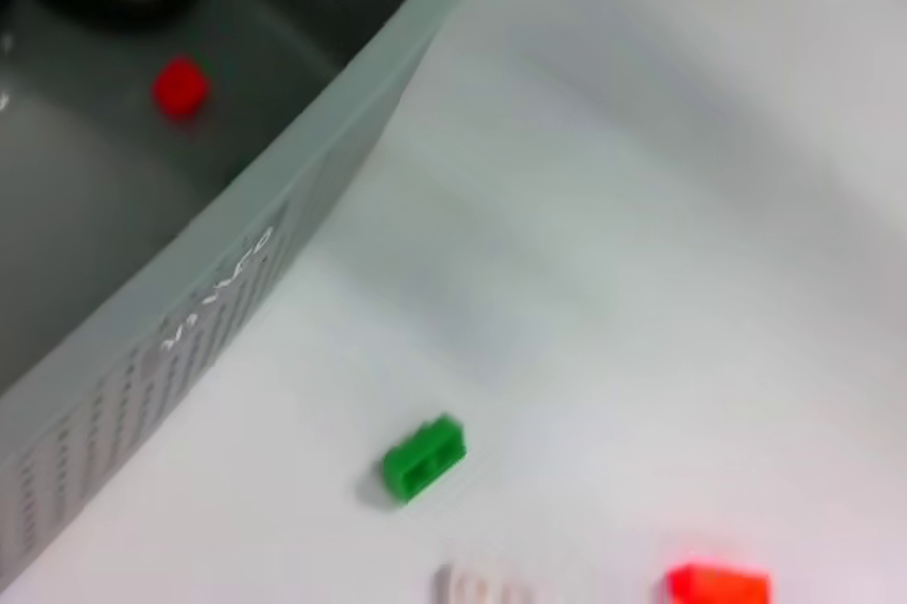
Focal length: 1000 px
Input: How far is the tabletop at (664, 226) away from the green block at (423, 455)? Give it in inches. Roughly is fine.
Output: 7 in
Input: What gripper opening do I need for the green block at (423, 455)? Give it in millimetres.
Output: 18 mm
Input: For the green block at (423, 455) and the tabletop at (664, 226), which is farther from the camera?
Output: The tabletop
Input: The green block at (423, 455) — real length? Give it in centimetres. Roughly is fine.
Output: 3 cm
